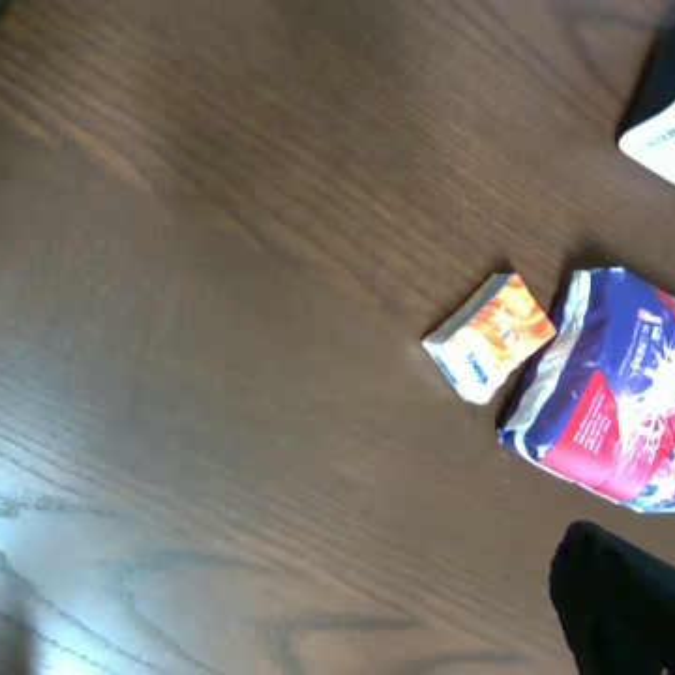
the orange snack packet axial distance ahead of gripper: 28 cm
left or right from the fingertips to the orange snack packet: Right
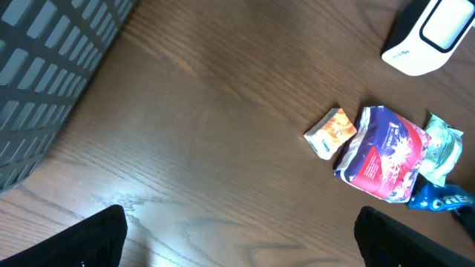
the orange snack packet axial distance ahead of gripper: 28 cm
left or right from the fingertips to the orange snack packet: Right
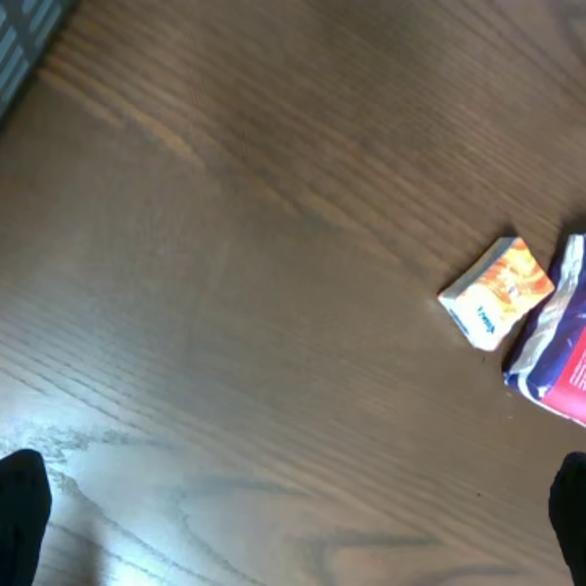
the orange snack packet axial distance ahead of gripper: 28 cm
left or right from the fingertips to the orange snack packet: Right
